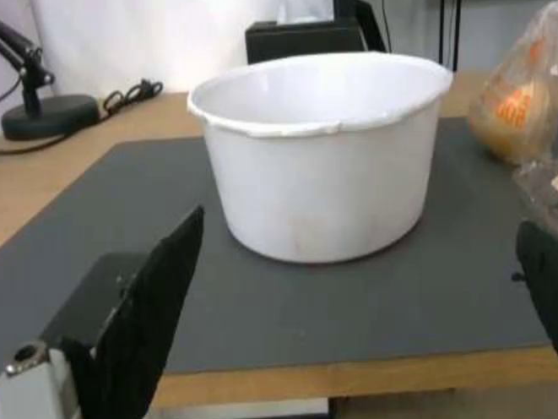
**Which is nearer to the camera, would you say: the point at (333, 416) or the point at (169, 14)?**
point at (169, 14)

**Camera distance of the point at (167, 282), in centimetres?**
10.7

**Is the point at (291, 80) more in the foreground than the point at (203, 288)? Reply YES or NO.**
NO

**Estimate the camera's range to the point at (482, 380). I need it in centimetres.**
24.1

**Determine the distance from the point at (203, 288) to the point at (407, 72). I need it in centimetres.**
24.6

